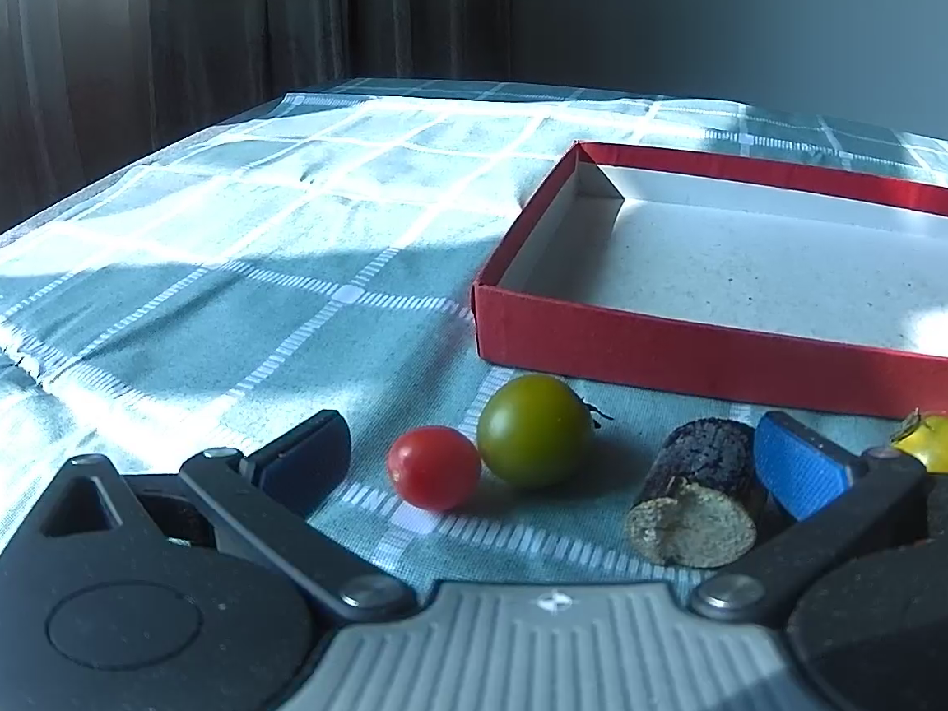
<question>How far away from the viewer does the red tomato at [435, 463] sit? I need it in cm. Round it. Spell it out.</question>
<answer>sixteen centimetres</answer>
<question>Hey, how wide's the green tomato at [536, 429]? I need it in cm. Round it. Spell it out.</question>
<answer>three centimetres</answer>
<question>Which is the more distant of the green tomato at [536, 429] and the red box at [663, 270]?</question>
<answer>the red box</answer>
